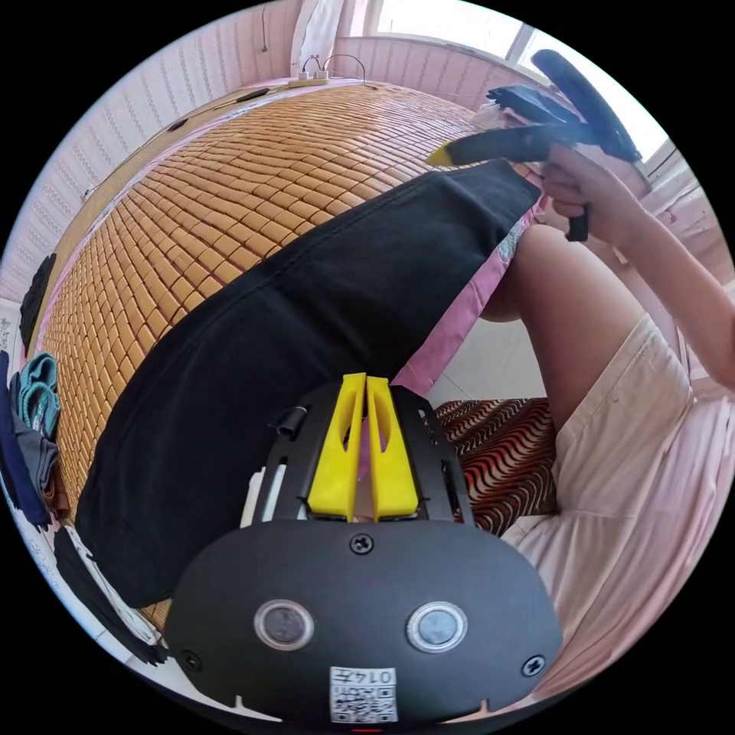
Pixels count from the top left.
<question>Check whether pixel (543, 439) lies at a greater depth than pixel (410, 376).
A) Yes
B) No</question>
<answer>A</answer>
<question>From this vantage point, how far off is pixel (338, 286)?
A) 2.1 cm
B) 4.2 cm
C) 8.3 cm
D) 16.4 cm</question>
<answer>D</answer>
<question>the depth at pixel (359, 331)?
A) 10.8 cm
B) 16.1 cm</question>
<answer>B</answer>
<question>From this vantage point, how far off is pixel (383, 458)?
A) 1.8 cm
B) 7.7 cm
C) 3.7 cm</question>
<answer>B</answer>
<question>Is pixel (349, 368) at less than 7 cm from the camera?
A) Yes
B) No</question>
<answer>B</answer>
